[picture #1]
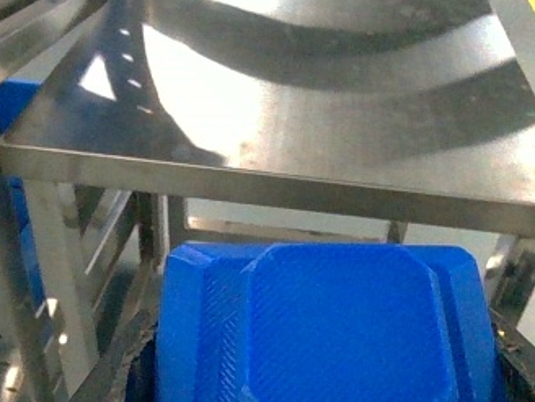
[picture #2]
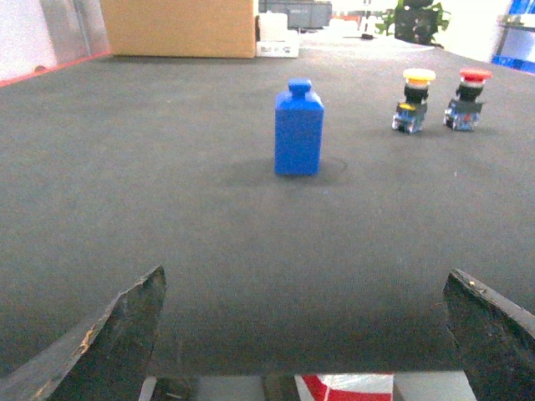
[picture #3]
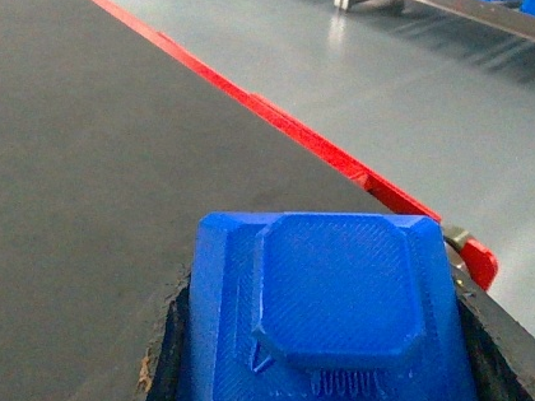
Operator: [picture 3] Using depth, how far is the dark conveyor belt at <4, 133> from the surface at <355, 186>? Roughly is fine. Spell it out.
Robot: forty-two centimetres
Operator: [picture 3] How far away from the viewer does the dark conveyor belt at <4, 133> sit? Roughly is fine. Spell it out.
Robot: sixty-two centimetres
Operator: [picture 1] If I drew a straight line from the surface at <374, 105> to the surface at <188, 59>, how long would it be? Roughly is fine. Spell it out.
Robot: twenty-three centimetres
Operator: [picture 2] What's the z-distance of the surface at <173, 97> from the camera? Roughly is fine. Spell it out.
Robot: sixty-four centimetres
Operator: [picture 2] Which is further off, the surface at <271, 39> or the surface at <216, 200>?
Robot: the surface at <271, 39>
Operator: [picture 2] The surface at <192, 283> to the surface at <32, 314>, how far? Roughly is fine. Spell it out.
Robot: ten centimetres
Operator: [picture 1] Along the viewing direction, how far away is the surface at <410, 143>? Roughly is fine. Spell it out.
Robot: sixty-six centimetres
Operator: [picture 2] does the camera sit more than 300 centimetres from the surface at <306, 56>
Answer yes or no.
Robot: no
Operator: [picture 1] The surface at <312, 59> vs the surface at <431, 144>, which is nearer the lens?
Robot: the surface at <431, 144>
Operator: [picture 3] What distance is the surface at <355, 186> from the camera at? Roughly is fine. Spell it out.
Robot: fifty-eight centimetres
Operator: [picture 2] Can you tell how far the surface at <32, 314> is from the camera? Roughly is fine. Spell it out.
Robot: twenty-one centimetres
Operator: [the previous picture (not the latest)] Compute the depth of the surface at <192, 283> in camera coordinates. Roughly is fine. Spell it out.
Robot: twenty-three centimetres
